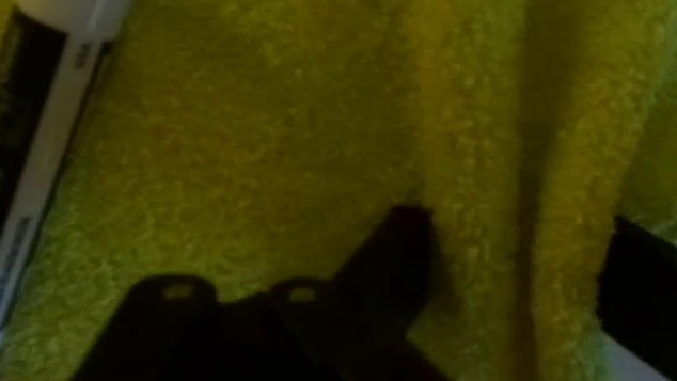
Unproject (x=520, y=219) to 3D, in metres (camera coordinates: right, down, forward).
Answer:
(0.035, 0.005, 0.149)

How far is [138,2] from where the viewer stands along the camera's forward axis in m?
0.14

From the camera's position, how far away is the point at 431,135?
0.480 ft

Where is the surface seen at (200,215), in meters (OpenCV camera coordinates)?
(-0.028, 0.005, 0.158)

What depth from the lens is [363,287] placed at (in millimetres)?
127

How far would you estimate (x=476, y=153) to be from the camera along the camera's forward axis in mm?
142

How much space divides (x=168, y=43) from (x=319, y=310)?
6.2cm

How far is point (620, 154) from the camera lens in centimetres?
13.9

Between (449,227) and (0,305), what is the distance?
0.09m

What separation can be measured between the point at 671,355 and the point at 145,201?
0.326ft

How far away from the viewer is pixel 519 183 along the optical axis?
147mm

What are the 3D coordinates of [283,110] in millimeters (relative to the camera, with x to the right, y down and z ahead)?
(-11, -16, 150)

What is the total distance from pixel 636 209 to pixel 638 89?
0.03 meters

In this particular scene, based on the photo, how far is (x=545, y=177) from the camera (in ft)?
0.48

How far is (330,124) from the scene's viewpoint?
5.94 inches

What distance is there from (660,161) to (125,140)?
10.4 centimetres

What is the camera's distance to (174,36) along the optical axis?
14.7 cm

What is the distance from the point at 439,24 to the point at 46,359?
10.8 cm
